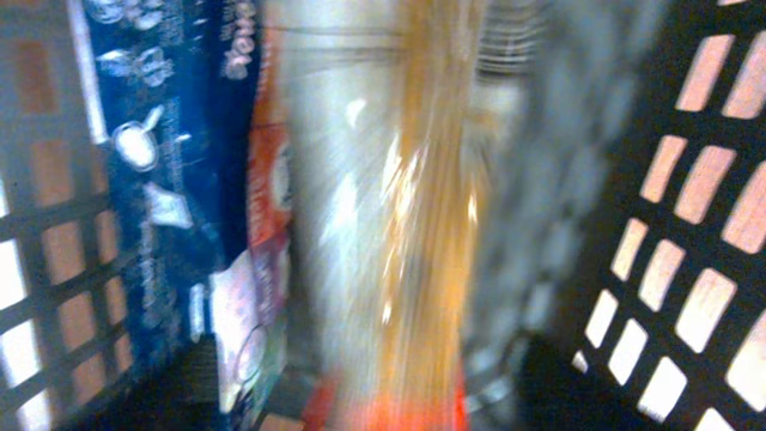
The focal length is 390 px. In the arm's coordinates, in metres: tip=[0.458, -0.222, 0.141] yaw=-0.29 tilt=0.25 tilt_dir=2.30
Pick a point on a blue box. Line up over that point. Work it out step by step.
Blue box: pixel (169, 180)
Spot straight below the gripper: (430, 212)
Error right in the image ≈ -0.087 m
Error up in the image ≈ 0.029 m
Image right, in the arm's axes = (cos(yaw), sin(yaw)) = (cos(-0.29), sin(-0.29)) = (0.958, -0.286)
Image up, in the arm's axes = (-sin(yaw), cos(yaw)) = (0.286, 0.958)
Move = error right × image right + error up × image up = -0.087 × (0.958, -0.286) + 0.029 × (0.286, 0.958) = (-0.075, 0.053) m
Target = tip + move = (0.458, -0.222) + (-0.075, 0.053) = (0.383, -0.169) m
Distance to move = √((-0.075)² + 0.053²) = 0.092 m
Lined up before moving (within 0.02 m)? 0.092 ≥ 0.02, so no
